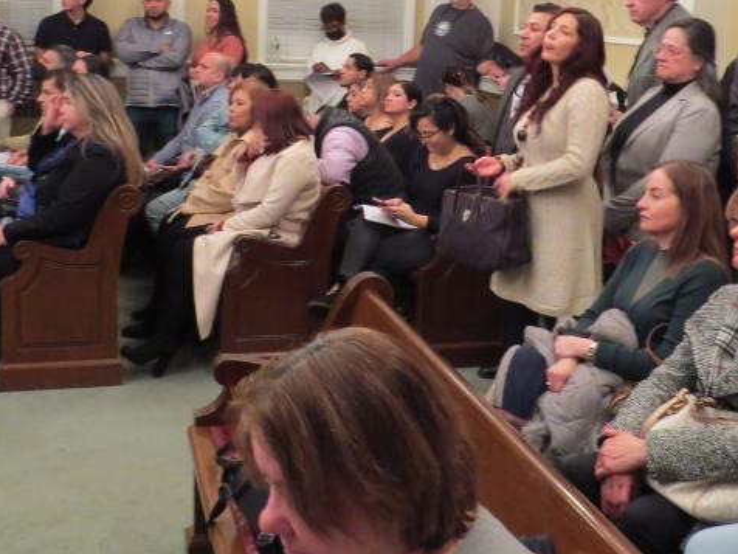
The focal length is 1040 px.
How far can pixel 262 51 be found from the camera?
25.4 feet

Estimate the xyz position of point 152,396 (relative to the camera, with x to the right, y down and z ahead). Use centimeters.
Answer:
(-80, 44, 396)

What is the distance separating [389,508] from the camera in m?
1.08

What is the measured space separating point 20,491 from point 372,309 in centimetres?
128

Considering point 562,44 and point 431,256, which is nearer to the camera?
point 562,44

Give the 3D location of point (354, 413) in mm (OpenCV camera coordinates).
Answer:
(-15, 138, 1090)

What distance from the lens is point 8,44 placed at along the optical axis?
6.93 meters

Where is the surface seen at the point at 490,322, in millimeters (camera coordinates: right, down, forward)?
(522, 188, 4488)

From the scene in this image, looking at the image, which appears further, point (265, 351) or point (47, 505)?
point (265, 351)

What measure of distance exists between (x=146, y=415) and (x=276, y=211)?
0.88m

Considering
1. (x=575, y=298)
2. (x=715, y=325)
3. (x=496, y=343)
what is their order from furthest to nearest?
(x=496, y=343) > (x=575, y=298) > (x=715, y=325)

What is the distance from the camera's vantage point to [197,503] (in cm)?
268

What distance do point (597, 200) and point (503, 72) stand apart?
11.0 feet

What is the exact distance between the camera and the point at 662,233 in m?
2.61

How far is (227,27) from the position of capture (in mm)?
7097

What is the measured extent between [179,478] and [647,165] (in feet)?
6.04

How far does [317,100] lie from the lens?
752 cm

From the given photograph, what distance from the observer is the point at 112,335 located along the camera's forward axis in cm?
403

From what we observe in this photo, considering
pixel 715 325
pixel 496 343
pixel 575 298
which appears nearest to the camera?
pixel 715 325

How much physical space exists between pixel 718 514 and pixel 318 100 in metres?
5.85

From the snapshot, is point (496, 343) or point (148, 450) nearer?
point (148, 450)

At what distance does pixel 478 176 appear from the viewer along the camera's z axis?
3872 mm

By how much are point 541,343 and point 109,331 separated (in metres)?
1.93
